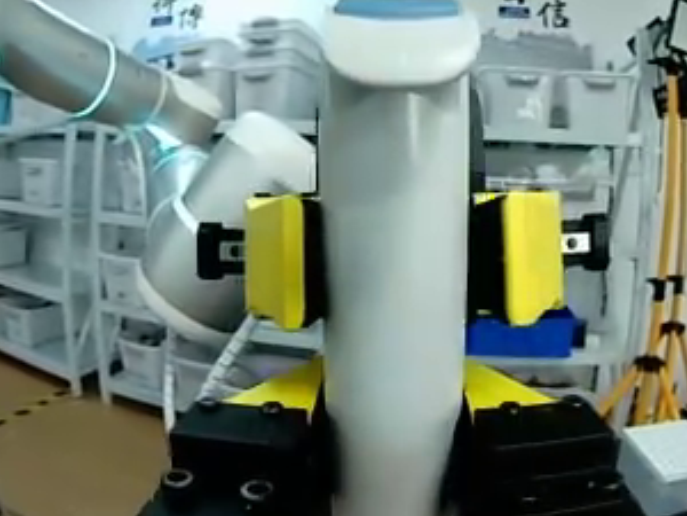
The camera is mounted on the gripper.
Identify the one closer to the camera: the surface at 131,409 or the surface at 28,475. the surface at 28,475
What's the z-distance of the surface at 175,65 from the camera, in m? 1.9 meters
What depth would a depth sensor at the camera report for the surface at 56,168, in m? 2.2 meters
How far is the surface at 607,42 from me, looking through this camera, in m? 2.0 meters
